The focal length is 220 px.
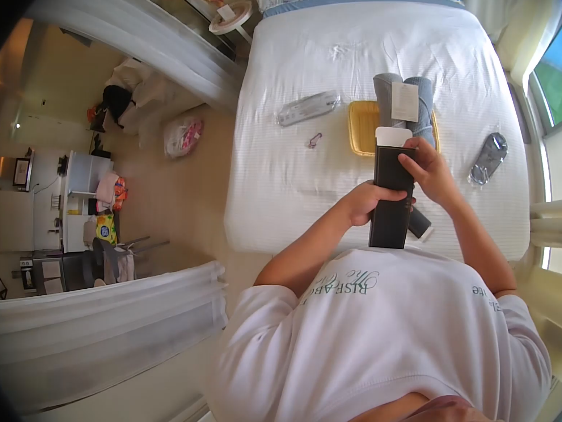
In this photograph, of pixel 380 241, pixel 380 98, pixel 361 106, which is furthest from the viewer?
pixel 361 106

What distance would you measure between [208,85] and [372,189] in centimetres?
135.5

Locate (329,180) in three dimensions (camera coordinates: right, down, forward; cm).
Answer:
(18.9, -12.2, 86.1)

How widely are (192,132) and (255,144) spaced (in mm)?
1215

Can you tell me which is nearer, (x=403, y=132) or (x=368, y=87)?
(x=403, y=132)

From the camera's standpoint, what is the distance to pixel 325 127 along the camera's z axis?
2.863 feet

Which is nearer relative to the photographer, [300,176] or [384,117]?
[384,117]

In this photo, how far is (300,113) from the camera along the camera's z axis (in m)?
0.907

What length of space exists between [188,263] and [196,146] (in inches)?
43.28

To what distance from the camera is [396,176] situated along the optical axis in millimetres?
340

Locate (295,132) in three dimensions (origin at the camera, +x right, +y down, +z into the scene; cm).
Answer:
(5.9, -34.0, 92.8)

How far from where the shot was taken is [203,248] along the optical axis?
191.2 cm

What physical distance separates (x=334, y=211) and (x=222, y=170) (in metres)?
1.627

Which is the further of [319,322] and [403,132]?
[403,132]

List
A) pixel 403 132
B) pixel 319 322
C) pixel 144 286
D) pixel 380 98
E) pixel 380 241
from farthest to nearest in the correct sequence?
1. pixel 144 286
2. pixel 380 98
3. pixel 380 241
4. pixel 403 132
5. pixel 319 322

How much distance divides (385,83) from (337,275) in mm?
704

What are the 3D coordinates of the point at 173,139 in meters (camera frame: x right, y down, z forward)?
(-0.991, -0.658, 1.796)

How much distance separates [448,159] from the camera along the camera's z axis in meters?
0.653

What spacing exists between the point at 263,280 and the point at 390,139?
13.31 inches

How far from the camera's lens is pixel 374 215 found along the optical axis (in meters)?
0.376

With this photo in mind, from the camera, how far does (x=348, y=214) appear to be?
37.0 centimetres

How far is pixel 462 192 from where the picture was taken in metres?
0.623

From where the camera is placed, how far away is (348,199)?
1.208 feet
